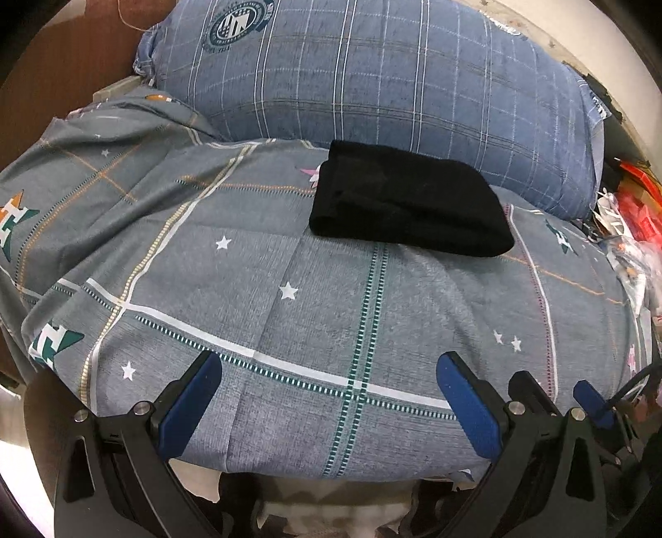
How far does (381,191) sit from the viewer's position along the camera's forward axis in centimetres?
22.8

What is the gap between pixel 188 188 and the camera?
291mm

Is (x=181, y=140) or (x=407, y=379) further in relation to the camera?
(x=181, y=140)

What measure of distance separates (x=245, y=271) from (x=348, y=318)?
0.101 metres

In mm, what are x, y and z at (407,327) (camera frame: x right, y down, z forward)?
(66, 42, 206)

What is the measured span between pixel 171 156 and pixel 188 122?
0.103 meters

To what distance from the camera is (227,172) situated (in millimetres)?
330

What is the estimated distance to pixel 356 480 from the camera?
0.156 meters

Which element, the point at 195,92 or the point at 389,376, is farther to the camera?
the point at 195,92

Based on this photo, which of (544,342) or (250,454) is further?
(544,342)

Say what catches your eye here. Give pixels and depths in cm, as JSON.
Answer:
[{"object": "grey quilt", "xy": [290, 314], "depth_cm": 20.3}, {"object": "black pants", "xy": [407, 203], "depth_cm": 22.3}, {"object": "blue plaid pillow", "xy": [372, 79], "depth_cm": 38.0}]

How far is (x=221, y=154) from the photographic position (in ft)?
1.193

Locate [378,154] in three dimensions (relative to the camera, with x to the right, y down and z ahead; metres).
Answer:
(0.057, -0.144, 0.269)

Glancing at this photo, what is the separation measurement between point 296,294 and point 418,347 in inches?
4.39

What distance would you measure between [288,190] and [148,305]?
0.706ft

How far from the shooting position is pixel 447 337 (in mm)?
202

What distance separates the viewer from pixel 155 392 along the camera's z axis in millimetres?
148

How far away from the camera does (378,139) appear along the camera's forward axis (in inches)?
17.95
